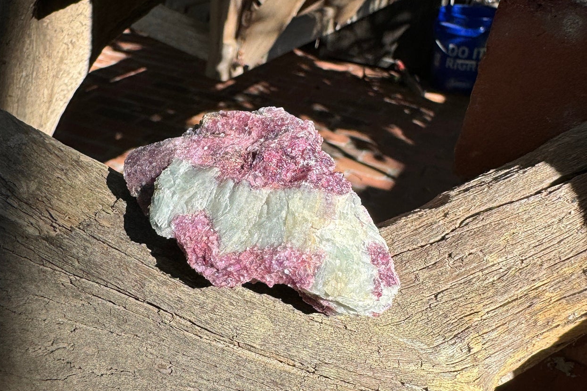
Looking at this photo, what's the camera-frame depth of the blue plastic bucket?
About 10.8 feet from the camera.
